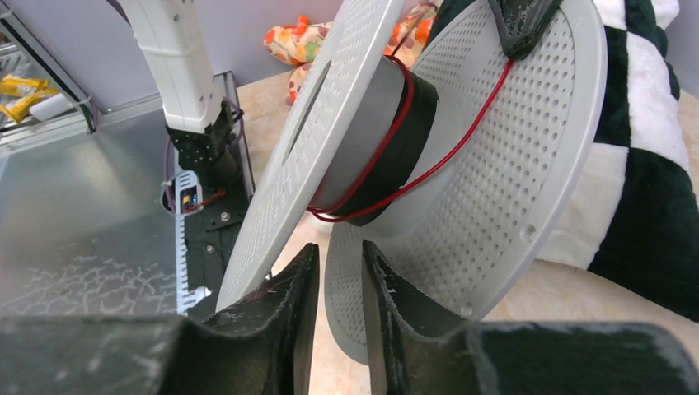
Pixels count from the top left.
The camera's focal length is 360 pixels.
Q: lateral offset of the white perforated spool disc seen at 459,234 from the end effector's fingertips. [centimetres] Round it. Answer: right: 4
